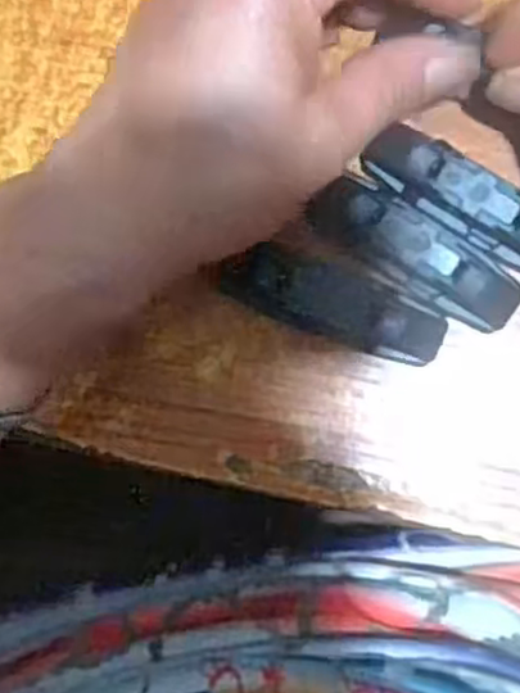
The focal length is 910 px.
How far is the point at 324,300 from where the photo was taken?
28.0 cm

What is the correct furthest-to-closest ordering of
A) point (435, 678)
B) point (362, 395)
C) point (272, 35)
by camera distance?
point (435, 678) > point (362, 395) > point (272, 35)

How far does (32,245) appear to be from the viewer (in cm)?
22.8

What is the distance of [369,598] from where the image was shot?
14.38 inches

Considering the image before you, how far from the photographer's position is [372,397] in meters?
0.29

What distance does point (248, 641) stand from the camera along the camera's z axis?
13.60 inches

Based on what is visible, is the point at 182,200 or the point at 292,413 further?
the point at 292,413

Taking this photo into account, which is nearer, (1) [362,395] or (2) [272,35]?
(2) [272,35]

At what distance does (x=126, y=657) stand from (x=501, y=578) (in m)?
0.15

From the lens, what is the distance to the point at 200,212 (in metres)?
0.24

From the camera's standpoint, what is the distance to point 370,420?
294 millimetres

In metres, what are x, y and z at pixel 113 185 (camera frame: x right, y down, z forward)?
(-0.037, -0.041, 0.230)

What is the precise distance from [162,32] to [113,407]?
124mm

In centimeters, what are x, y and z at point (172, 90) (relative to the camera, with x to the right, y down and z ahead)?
(-2.2, -6.4, 22.6)

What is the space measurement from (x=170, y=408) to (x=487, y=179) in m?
0.12

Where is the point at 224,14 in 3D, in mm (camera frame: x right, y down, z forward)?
(-9, -83, 221)

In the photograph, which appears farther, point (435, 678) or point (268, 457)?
point (435, 678)

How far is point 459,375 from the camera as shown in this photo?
0.963ft

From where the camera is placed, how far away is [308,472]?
0.966 ft

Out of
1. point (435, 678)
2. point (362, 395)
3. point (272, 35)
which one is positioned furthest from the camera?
point (435, 678)

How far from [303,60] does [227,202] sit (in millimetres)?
42

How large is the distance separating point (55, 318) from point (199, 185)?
4.9 cm

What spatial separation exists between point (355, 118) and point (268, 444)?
0.356 ft
